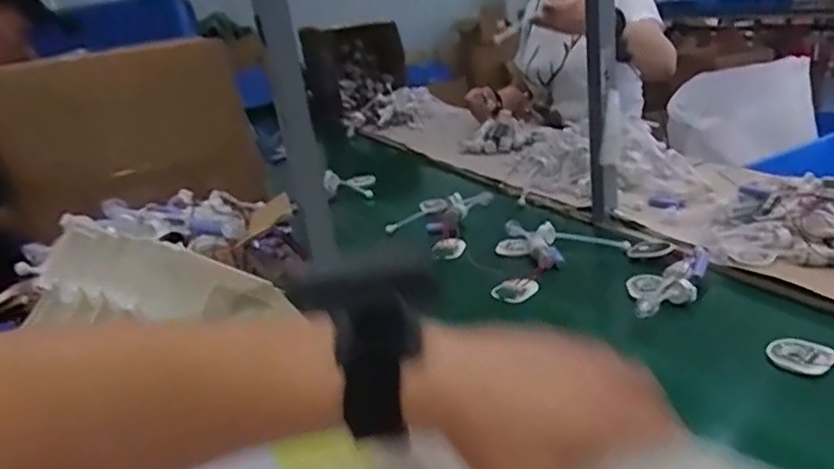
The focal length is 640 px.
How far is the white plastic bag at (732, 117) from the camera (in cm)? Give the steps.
Endpoints: (666, 129), (813, 102)
True size ≈ 38.9 cm
Size in pixels = √((813 − 666)² + (129 − 102)²) = 149 px
Depth = focal length × true size / size in pixels = 640 × 38.9 / 149 = 167.1 cm
